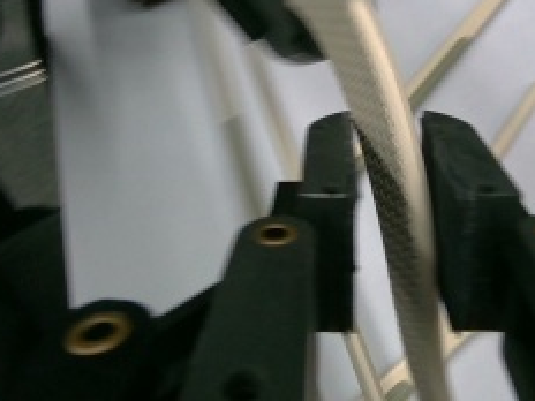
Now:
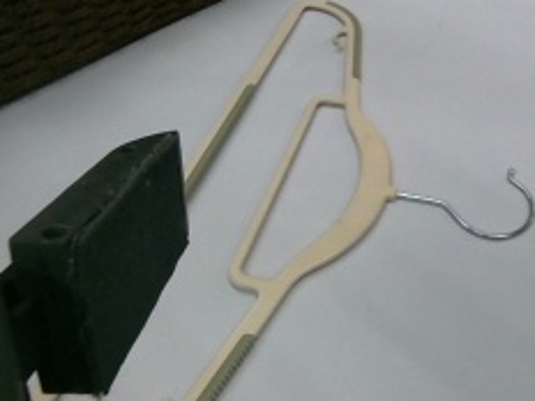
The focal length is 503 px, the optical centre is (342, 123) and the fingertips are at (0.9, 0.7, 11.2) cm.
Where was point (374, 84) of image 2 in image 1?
out of view
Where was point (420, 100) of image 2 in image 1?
out of view
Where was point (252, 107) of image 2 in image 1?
[460, 66]
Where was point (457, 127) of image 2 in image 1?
out of view
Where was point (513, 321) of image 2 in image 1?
out of view
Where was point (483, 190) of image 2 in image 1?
out of view
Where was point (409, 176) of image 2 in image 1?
out of view
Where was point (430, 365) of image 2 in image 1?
out of view
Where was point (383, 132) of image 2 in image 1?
out of view
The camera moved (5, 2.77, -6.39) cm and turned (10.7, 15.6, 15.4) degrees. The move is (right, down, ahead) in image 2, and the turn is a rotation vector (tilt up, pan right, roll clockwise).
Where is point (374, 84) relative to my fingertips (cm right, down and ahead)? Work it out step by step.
In image 1: out of view, so can't triangulate
Depth ~ 37.4 cm
Right of the camera = (x - centre x) * depth / focal length = (374 - 342) * 37.4 / 503 = 2.4 cm
Down from the camera = (y - centre y) * depth / focal length = (84 - 123) * 37.4 / 503 = -2.9 cm
From the fingertips = (right, down, depth) - fingertips = (2.4, -2.9, 37.4) - (0.9, 0.7, 11.2) = (1.5, -3.6, 26.2) cm
Between the fingers? no
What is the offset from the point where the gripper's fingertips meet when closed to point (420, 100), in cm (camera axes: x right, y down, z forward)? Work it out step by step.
In image 1: out of view, so can't triangulate
Depth ~ 35.7 cm
Right of the camera = (x - centre x) * depth / focal length = (420 - 342) * 35.7 / 503 = 5.5 cm
Down from the camera = (y - centre y) * depth / focal length = (100 - 123) * 35.7 / 503 = -1.6 cm
From the fingertips = (right, down, depth) - fingertips = (5.5, -1.6, 35.7) - (0.9, 0.7, 11.2) = (4.6, -2.3, 24.5) cm
Between the fingers? no
